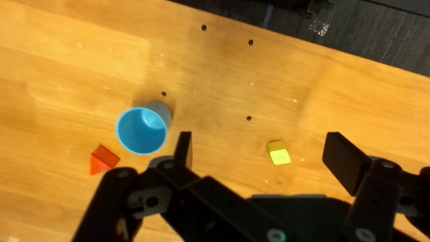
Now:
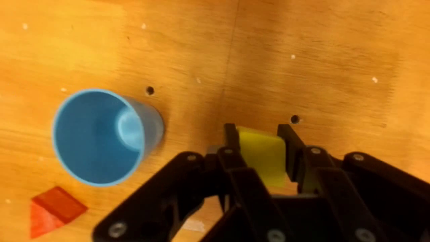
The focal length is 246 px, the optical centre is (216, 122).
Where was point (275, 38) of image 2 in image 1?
[243, 71]
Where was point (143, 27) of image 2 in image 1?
[161, 55]
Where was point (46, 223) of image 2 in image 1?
[99, 167]
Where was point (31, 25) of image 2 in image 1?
[82, 43]
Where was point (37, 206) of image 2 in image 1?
[94, 158]
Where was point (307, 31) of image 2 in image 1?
[261, 69]
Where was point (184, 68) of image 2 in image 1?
[186, 83]
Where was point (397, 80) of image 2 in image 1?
[307, 102]
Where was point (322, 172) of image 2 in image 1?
on the gripper
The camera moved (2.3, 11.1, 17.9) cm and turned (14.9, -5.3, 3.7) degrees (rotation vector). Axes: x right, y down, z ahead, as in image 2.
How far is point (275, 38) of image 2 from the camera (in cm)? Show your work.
In image 1: (243, 71)
Lens distortion: small
Without the rotation = (243, 71) rotated by (-14.9, 5.3, -3.7) degrees = (264, 133)
Parallax in y = 133 - 38 = 95 px
Pixels from centre = 133 - 122 = 11 px
Depth = (focal length * move down - pixels from centre * move ahead) / parallax = (246 * 11.1 - 11 * 17.9) / 95 = (2730.6 - 196.9) / 95 = 2533.7 / 95 = 26.7 cm
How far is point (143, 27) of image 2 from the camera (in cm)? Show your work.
In image 1: (161, 55)
Lens distortion: small
Without the rotation = (161, 55) rotated by (-14.9, 5.3, -3.7) degrees = (184, 124)
Parallax in y = 124 - 27 = 97 px
Pixels from centre = 124 - 122 = 2 px
Depth = (focal length * move down - pixels from centre * move ahead) / parallax = (246 * 11.1 - 2 * 17.9) / 97 = (2730.6 - 35.8) / 97 = 2694.8 / 97 = 27.8 cm
